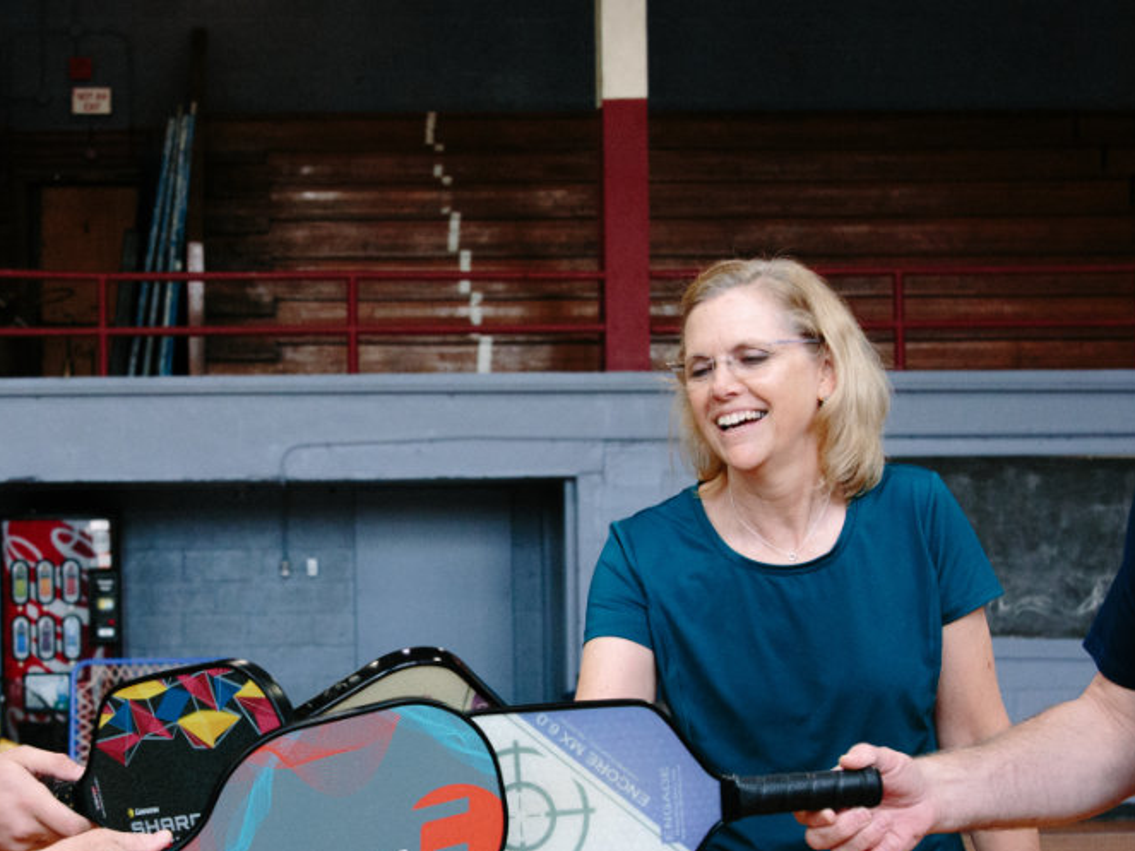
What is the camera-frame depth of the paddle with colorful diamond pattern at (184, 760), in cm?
158.6
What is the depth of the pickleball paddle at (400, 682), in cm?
153.5
